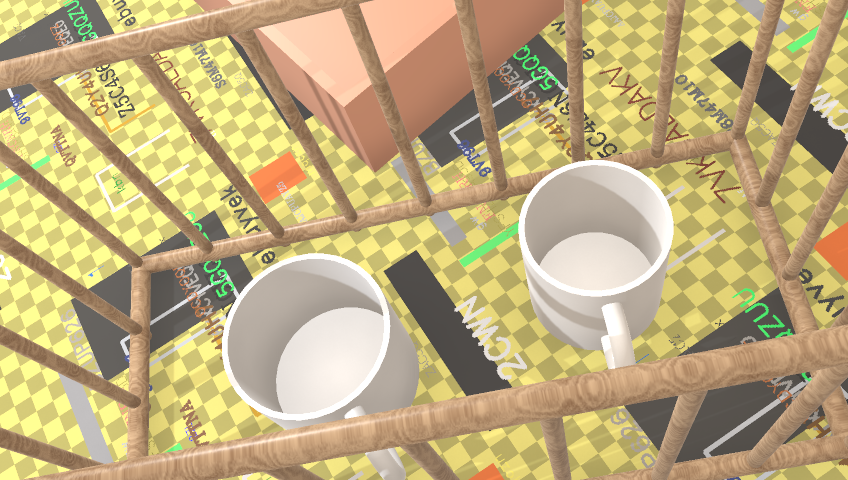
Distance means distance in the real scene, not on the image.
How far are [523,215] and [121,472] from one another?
22.4 cm

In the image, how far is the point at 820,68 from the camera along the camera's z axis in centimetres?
34.9

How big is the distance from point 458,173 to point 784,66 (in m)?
0.212

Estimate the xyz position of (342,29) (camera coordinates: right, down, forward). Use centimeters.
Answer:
(-5.8, -15.0, 58.7)

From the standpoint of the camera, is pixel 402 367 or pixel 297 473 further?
pixel 402 367

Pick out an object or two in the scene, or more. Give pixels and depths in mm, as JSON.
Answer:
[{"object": "mug", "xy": [320, 348], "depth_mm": 484}]

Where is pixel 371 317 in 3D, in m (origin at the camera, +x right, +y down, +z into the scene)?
(-0.031, 0.046, 0.487)

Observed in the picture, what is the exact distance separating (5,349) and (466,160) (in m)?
0.319

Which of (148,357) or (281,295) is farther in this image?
(148,357)

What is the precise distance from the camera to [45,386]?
51.2 cm

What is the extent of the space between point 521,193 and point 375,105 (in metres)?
0.102

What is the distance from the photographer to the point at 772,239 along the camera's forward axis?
45.3 centimetres

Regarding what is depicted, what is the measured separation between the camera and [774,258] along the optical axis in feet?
1.474

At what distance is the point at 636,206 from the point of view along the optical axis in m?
0.434

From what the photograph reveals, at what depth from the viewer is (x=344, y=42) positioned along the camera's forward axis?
582 mm

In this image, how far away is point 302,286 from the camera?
0.457 metres

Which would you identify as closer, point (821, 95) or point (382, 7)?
point (821, 95)

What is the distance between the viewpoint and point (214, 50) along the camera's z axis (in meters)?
0.605
